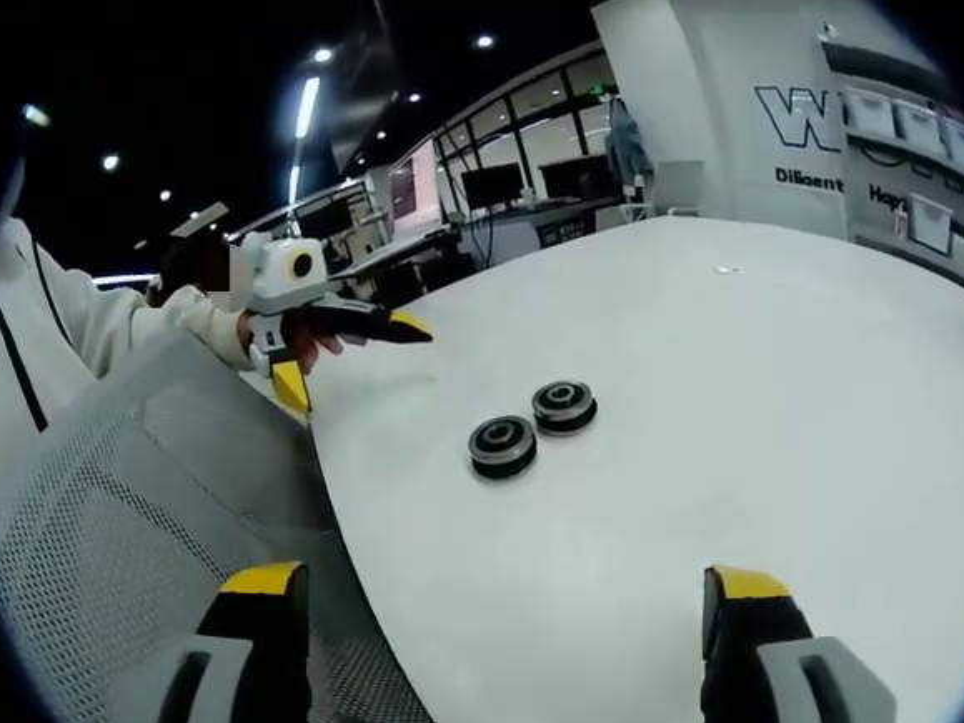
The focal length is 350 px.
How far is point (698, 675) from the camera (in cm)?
8.9
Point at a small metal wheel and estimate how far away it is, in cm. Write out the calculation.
Pixel: (503, 445)
Edge pixels: (472, 457), (535, 436)
Apparent size = √((535 − 472)² + (457 − 436)²) = 66 px
Actual size ≈ 4.0 cm
Distance from the camera = focal length × actual size / apparent size = 350 × 4.0 / 66 = 21.2 cm
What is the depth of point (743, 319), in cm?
29.7
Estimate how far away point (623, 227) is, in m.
0.895
